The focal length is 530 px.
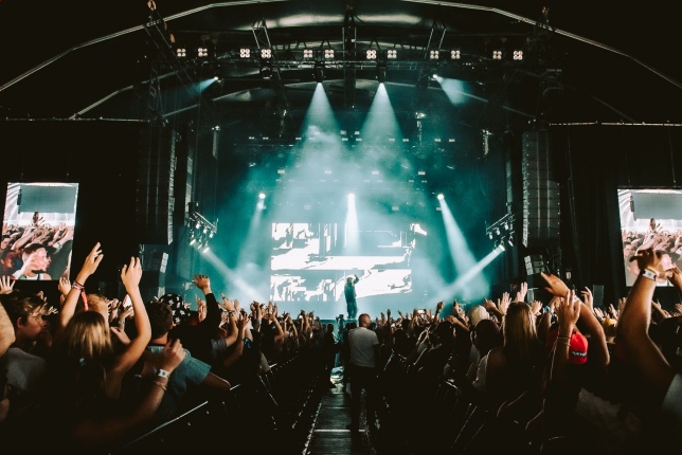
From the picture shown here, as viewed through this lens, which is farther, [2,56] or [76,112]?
[76,112]

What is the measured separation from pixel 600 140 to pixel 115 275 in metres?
13.4

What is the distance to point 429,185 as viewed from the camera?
20.8m

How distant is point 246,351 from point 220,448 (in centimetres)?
212

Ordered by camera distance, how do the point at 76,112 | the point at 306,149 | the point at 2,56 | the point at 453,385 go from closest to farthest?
the point at 453,385 < the point at 2,56 < the point at 76,112 < the point at 306,149

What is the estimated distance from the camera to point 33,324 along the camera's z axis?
3.39m

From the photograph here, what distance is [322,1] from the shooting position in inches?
559

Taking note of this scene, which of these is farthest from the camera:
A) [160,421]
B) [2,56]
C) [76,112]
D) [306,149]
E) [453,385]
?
[306,149]

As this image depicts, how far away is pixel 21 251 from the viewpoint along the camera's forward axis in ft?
46.0

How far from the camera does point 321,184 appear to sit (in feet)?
68.4

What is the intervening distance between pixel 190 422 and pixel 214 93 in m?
16.2

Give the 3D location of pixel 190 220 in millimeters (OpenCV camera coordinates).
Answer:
(-4354, -205, 15546)

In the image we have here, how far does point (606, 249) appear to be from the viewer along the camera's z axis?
13.9m

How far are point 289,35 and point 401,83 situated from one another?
4088mm

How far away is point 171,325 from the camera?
4.08m

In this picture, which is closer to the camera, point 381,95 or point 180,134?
point 180,134

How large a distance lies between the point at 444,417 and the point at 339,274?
15.5m

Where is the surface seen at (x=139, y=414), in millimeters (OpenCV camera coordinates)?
(-866, 803, 2340)

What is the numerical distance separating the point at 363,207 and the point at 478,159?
492 cm

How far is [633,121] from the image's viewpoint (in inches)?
621

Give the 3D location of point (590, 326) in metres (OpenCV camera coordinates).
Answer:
(1.27, 0.50, 2.69)

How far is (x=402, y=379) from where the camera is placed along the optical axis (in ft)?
25.5

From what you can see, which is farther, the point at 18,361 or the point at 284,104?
the point at 284,104
